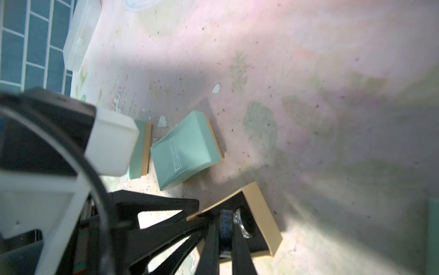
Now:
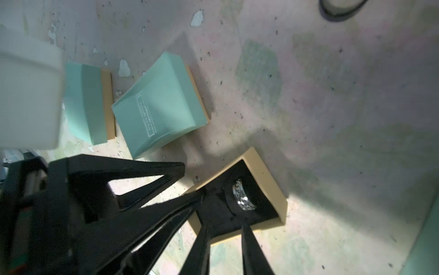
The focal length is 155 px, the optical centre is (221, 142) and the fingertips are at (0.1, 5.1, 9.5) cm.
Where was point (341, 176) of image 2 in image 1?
[336, 207]
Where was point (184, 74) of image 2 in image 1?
[205, 124]
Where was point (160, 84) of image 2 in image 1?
[187, 132]
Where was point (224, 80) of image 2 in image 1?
[234, 128]
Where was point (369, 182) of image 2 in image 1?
[362, 212]
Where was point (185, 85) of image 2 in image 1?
[205, 132]
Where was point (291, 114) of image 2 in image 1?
[287, 153]
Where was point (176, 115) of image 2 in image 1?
[197, 154]
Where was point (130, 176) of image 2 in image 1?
[155, 209]
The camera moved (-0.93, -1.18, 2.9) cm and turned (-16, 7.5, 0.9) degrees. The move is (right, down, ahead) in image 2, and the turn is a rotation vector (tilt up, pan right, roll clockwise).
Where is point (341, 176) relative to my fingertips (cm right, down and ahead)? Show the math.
In image 1: (336, 207)
Lens distortion: small
Without the rotation = (336, 207) rotated by (16, -7.5, -0.9) degrees = (301, 156)
Parallax in x = 301 - 341 = -40 px
Pixels from centre = 301 - 221 = 80 px
Depth = (focal length * move right - pixels from centre * move ahead) / parallax = (155 * (-0.93) - 80 * 2.9) / (-40) = (-144.15 - 232) / (-40) = -376.15 / (-40) = 9.4 cm
Right of the camera ~ 7.3 cm
Down from the camera ~ 1.9 cm
From the fingertips = (right, down, depth) - fingertips = (7.3, 1.9, 9.4) - (0.1, 5.1, 9.5) = (7.2, -3.2, -0.1) cm
Would closing now pinch that exact spot? no
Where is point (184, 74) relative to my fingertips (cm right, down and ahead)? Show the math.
In image 1: (205, 124)
Lens distortion: small
Without the rotation = (205, 124) rotated by (16, -7.5, -0.9) degrees = (181, 77)
Parallax in x = 181 - 184 = -3 px, too small to triangulate
Depth by eye ~ 11.3 cm
Right of the camera ~ -2.7 cm
Down from the camera ~ -4.6 cm
From the fingertips = (right, down, depth) - fingertips = (-2.7, -4.6, 11.3) - (0.1, 5.1, 9.5) = (-2.8, -9.7, 1.8) cm
Would closing now pinch that exact spot? no
